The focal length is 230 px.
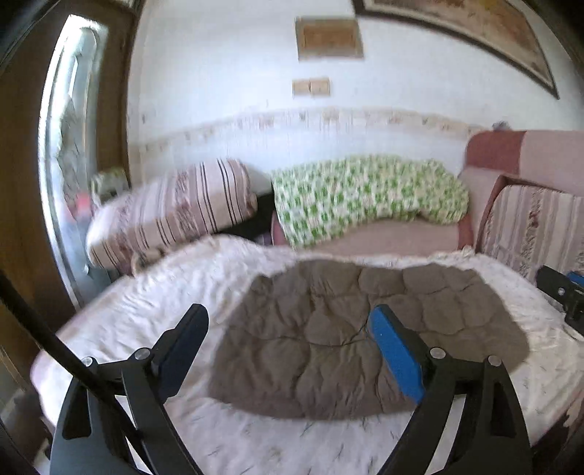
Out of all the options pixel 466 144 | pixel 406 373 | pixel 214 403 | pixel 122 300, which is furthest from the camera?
pixel 466 144

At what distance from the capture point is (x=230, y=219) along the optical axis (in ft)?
2.69

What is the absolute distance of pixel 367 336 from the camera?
28.8cm

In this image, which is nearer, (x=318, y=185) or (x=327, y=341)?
(x=327, y=341)

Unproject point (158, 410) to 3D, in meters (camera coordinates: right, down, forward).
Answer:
(-0.036, 0.046, 0.041)

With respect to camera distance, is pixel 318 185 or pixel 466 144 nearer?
pixel 318 185

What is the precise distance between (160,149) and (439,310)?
1386mm

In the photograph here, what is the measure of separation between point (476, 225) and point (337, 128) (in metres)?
0.76

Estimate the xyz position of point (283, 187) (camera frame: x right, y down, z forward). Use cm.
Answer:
(-2.5, -20.2, 77.9)

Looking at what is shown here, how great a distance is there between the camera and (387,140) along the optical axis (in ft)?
2.97

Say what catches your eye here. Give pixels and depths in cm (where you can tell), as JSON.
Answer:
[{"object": "striped pillow", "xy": [172, 216], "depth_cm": 73.3}, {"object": "brown quilted garment", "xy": [347, 336], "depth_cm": 29.0}, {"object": "white bed sheet", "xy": [153, 314], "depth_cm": 47.6}, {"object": "door", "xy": [22, 183]}]

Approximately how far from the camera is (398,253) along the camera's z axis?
74.4cm

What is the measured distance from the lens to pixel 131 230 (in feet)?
2.29

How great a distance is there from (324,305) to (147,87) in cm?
149.2

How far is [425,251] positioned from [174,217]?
0.93 metres

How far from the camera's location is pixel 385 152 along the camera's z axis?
0.93 m

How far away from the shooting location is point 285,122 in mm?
937

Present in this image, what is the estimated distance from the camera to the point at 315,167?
0.78 m
